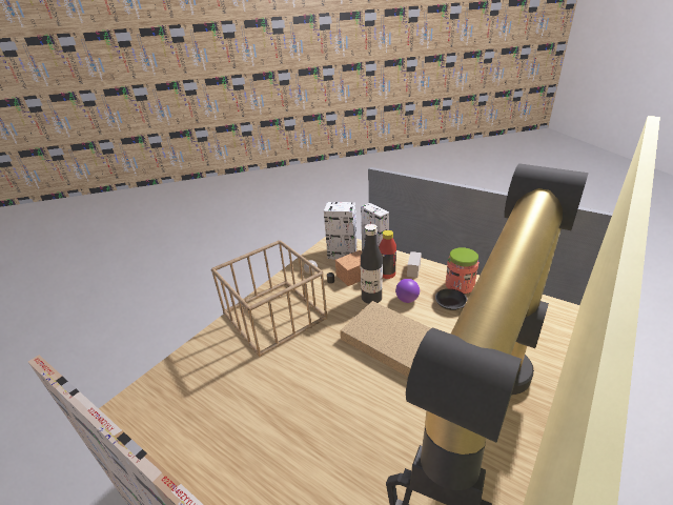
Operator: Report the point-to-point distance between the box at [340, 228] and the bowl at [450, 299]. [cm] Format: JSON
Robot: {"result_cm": 39.3}
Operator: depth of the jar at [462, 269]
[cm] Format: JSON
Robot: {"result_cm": 107.8}
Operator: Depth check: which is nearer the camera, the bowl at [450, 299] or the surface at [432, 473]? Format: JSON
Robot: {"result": "surface at [432, 473]"}
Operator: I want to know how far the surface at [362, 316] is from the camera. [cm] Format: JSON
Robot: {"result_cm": 102.8}
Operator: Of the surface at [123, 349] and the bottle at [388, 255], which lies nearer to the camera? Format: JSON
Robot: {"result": "bottle at [388, 255]"}
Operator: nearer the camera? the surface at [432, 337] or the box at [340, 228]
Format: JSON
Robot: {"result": "surface at [432, 337]"}
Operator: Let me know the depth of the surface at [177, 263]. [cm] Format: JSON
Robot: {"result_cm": 253.6}
